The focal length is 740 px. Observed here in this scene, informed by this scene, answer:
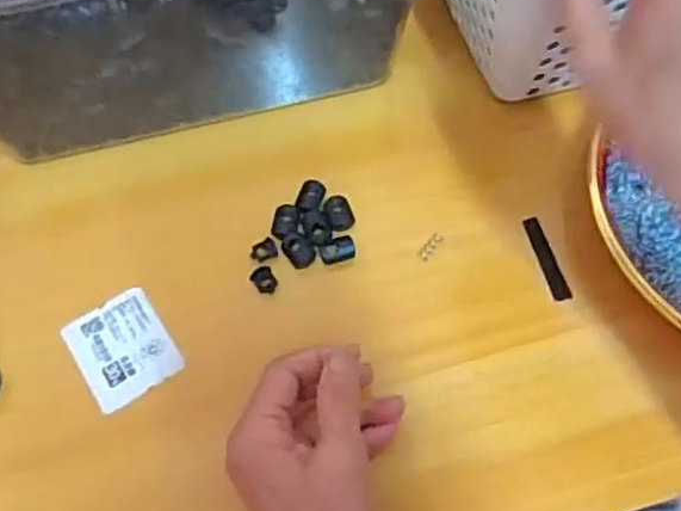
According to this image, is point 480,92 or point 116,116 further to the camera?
point 480,92

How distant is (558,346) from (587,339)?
0.054 ft

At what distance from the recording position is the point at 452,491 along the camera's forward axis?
36.9 cm

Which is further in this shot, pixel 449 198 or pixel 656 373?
pixel 449 198

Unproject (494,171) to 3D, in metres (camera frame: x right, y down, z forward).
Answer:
(0.095, -0.052, 0.457)

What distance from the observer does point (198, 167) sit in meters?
0.46

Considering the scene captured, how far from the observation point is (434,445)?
0.38m

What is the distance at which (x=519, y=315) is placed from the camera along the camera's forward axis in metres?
0.42

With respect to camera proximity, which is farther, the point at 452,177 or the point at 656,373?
the point at 452,177

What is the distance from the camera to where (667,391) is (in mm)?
392

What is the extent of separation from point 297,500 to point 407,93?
27.6 centimetres

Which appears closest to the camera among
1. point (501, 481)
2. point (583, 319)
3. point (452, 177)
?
point (501, 481)

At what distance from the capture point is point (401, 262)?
43.0cm

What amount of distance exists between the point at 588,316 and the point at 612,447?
71mm

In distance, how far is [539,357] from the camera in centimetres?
40.5

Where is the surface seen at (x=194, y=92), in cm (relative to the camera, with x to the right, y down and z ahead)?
(-8.4, -9.3, 42.6)

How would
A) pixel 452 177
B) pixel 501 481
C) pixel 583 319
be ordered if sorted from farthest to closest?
pixel 452 177
pixel 583 319
pixel 501 481

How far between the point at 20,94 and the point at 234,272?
0.15 metres

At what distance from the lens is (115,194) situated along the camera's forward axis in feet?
1.50

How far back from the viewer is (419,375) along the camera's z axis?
0.40m

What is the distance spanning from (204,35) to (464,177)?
17.4 cm

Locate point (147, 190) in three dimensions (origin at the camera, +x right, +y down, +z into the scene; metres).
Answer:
(-0.118, -0.040, 0.455)

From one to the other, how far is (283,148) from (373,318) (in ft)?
0.40
